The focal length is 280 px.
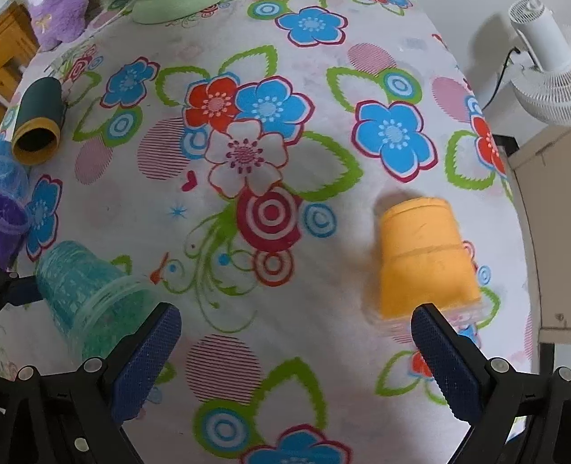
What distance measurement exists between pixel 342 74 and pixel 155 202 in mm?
210

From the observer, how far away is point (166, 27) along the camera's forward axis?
0.268 metres

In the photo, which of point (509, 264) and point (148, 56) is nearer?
point (509, 264)

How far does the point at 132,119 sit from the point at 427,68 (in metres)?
0.321

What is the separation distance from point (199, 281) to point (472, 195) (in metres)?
0.242

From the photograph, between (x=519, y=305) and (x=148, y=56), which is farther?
(x=148, y=56)

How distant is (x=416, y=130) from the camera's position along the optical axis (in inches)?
8.72

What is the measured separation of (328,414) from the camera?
172mm

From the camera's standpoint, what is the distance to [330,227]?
20.3 cm

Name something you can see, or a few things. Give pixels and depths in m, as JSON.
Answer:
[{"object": "orange cup", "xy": [426, 261], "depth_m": 0.142}]

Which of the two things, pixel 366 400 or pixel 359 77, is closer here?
pixel 366 400

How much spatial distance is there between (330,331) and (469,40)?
757 millimetres

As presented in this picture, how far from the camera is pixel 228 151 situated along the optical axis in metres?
0.219

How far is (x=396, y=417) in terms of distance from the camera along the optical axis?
0.553 ft

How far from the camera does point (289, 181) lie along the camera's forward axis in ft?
0.696

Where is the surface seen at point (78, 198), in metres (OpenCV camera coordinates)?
(-0.204, -0.031, 0.215)

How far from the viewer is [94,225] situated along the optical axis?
20.9 cm

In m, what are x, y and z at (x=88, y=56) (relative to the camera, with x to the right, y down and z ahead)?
(-0.293, -0.253, 0.267)
